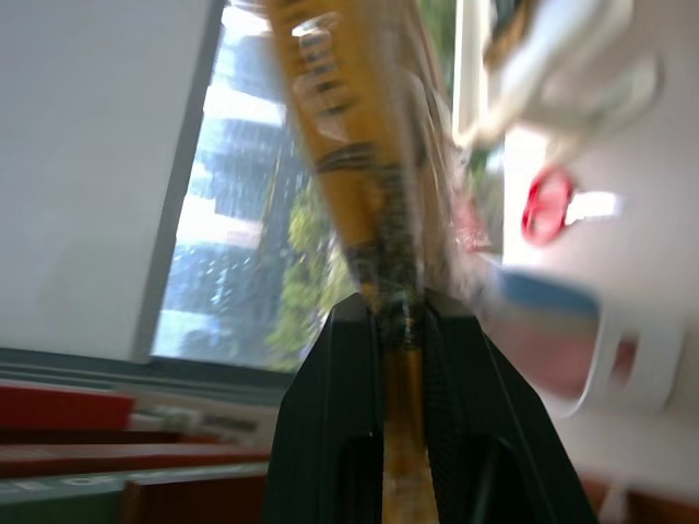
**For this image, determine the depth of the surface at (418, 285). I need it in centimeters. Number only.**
8.4

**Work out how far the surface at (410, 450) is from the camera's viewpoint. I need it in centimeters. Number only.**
8.2

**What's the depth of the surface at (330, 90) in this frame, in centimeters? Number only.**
7.9

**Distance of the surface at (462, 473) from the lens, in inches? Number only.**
2.5

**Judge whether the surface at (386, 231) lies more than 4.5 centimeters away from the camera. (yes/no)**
yes

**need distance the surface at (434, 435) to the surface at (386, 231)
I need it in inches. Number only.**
1.5

